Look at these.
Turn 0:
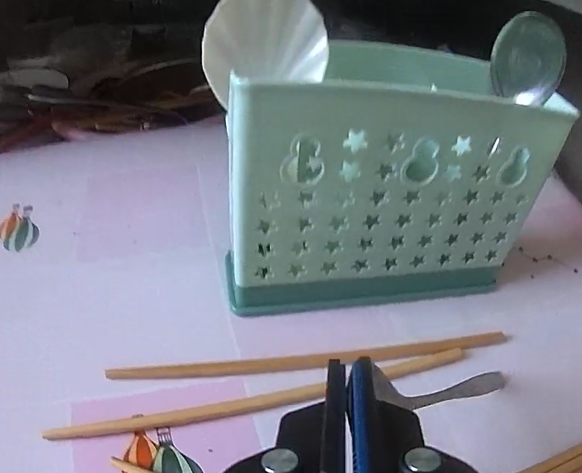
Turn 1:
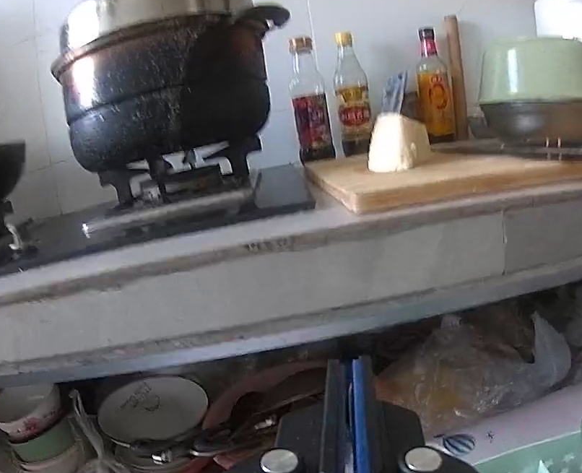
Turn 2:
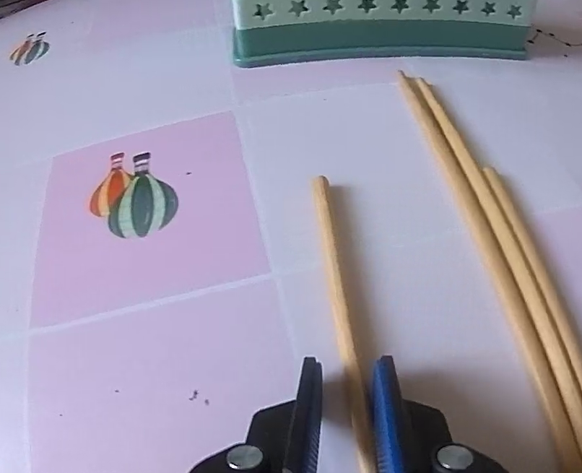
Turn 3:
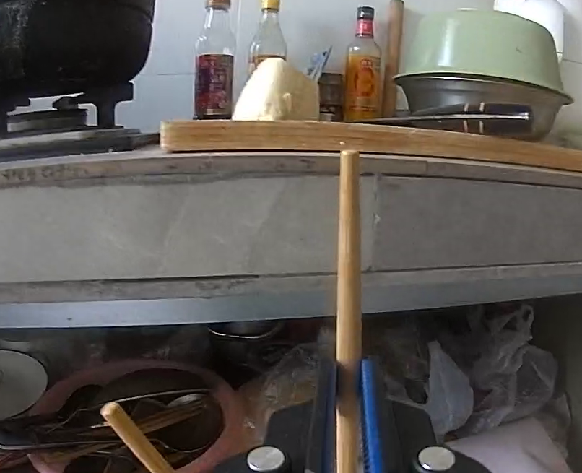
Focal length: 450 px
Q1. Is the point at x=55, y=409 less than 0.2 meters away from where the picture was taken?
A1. no

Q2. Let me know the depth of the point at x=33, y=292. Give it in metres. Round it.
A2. 0.23

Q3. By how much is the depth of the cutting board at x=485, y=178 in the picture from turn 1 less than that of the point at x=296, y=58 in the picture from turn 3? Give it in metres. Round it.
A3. 0.40

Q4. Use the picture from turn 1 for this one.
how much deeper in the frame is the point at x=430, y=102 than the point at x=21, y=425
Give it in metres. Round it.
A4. 0.23

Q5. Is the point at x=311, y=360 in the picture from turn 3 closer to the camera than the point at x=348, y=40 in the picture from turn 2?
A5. no

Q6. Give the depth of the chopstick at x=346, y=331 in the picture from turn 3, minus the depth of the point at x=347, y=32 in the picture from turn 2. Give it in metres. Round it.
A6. -0.10

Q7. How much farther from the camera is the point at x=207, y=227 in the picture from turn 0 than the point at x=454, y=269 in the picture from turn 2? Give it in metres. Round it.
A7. 0.16

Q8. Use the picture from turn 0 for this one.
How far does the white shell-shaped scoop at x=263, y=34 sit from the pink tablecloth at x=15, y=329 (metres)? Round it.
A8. 0.22

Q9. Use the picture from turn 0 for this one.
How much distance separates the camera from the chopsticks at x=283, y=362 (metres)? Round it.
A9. 0.23

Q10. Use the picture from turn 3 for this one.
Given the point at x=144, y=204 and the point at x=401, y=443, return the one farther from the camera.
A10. point at x=144, y=204

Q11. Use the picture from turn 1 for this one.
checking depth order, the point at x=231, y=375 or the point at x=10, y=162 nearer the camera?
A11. point at x=10, y=162

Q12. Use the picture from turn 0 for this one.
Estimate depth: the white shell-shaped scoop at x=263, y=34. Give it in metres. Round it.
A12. 0.21

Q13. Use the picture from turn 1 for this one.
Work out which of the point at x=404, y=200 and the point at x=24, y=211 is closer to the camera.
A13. point at x=404, y=200

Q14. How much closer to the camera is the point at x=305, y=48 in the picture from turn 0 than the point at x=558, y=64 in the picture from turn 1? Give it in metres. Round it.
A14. 0.25

